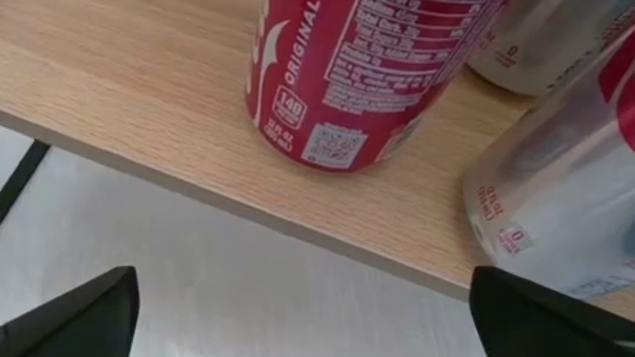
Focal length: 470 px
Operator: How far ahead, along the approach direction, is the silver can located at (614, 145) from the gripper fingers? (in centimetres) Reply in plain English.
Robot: For the fingertips to be even with the silver can located at (614, 145), the arm must advance 2.0cm.
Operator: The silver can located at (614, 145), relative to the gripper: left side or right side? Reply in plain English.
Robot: Measured against the claw, the silver can located at (614, 145) lies right.
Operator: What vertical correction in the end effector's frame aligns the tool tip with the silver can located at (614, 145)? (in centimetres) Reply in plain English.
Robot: For the arm to point straight at the silver can located at (614, 145), its up/down shift in the tool frame is 3.1cm up.
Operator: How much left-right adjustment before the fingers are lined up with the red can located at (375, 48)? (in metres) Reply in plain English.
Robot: Relative to the jaws, the side-to-side position of the red can located at (375, 48) is 0.018m right.
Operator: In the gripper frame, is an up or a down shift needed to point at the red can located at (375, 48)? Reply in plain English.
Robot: In the tool frame, the vertical direction toward the red can located at (375, 48) is up.
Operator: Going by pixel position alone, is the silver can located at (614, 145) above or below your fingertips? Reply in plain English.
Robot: In the image, the silver can located at (614, 145) is above the fingertips.
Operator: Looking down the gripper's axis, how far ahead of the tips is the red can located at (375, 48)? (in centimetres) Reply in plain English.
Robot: The axial distance from the jaws to the red can located at (375, 48) is 3.3cm.
